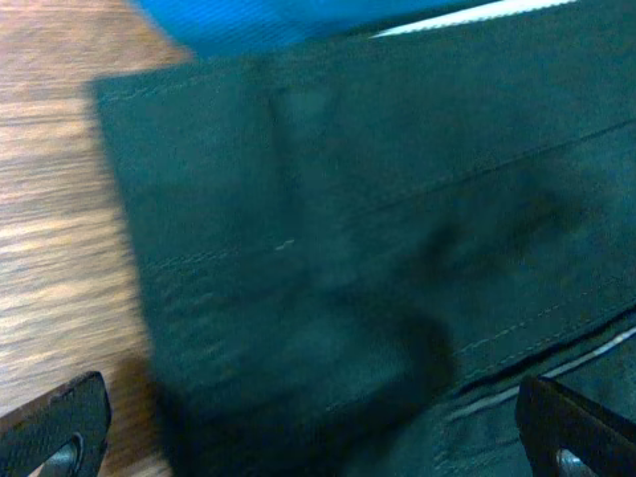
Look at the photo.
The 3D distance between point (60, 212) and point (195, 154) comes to 3.6 centimetres.
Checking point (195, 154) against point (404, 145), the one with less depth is point (195, 154).
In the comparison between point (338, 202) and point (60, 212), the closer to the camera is point (60, 212).
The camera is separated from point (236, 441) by 11.1 centimetres.
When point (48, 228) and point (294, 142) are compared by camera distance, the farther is point (294, 142).
